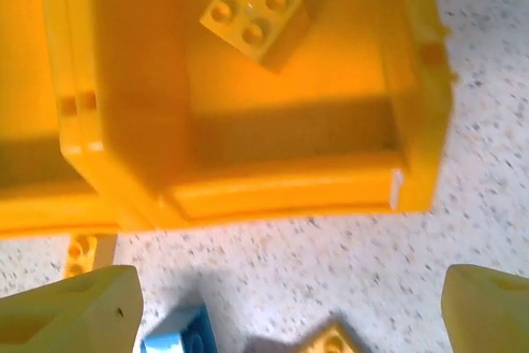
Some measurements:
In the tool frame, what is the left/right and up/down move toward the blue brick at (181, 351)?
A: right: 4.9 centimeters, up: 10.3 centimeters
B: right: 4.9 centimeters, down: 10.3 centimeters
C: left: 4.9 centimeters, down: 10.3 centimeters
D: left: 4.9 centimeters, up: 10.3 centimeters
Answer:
C
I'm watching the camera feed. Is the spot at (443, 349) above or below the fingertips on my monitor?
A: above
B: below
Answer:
B
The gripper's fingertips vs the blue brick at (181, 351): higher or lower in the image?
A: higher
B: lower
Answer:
A
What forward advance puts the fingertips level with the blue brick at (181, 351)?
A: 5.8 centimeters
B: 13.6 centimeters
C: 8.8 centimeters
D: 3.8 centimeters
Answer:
A
